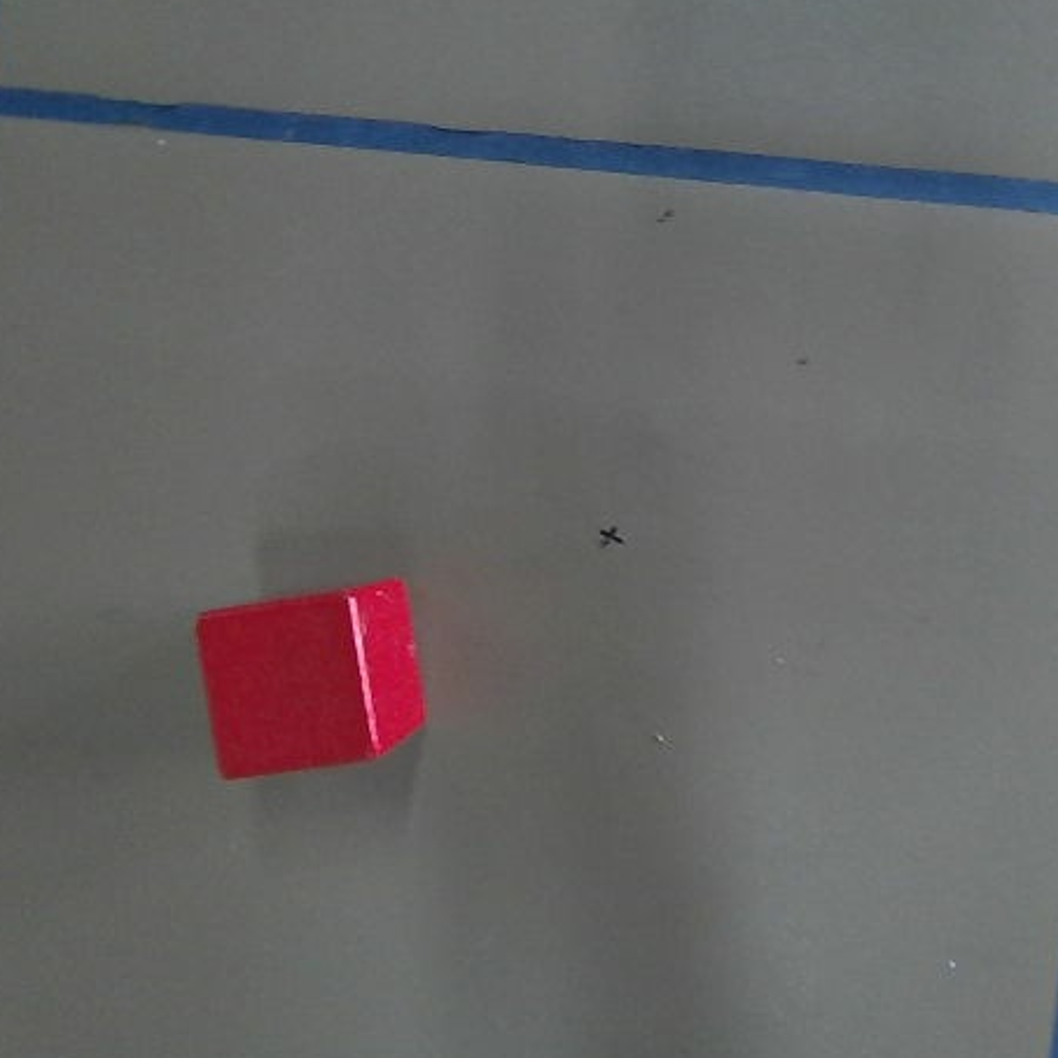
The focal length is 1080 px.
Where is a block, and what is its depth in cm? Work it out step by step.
Pixel: (311, 676)
Endpoints: (209, 698), (416, 663)
Span in the image = √((416 - 209)² + (698 - 663)²) = 210 px
Physical span ≈ 6.4 cm
Distance from the camera = focal length × physical span / span in the image = 1080 × 6.4 / 210 = 32.9 cm
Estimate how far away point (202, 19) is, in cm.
36.4
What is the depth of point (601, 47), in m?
0.35
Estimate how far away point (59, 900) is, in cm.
37.3
